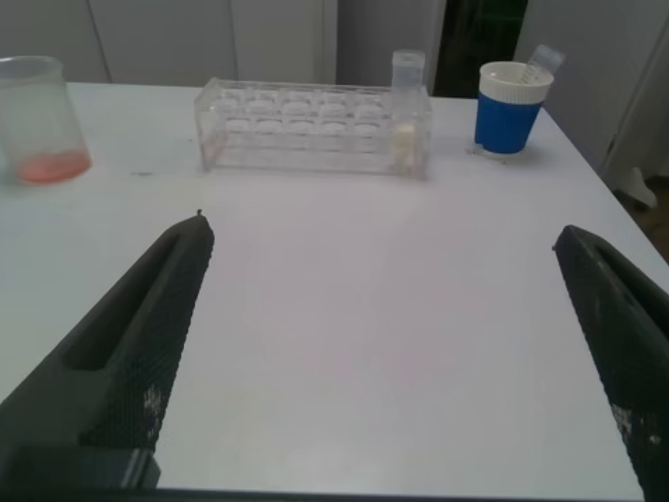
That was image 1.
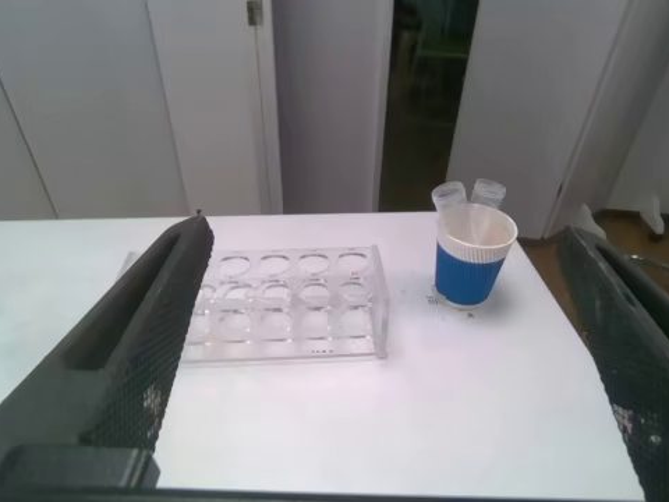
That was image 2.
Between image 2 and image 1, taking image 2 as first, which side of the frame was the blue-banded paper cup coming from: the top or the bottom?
The bottom.
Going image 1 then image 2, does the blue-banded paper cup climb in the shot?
No.
